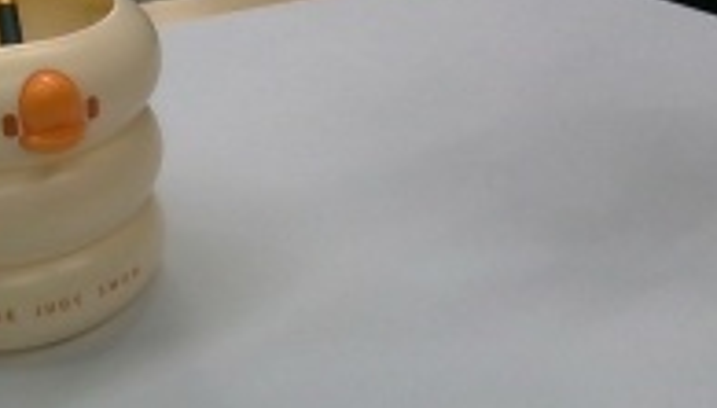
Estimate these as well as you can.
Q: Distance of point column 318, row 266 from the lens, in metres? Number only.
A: 0.300
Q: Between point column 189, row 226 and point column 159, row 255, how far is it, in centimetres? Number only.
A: 4.2
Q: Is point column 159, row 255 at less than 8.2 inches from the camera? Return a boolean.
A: False
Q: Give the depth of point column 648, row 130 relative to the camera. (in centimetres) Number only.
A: 42.8
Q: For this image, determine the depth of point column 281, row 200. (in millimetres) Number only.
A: 335
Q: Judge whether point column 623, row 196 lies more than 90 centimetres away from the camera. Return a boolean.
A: False
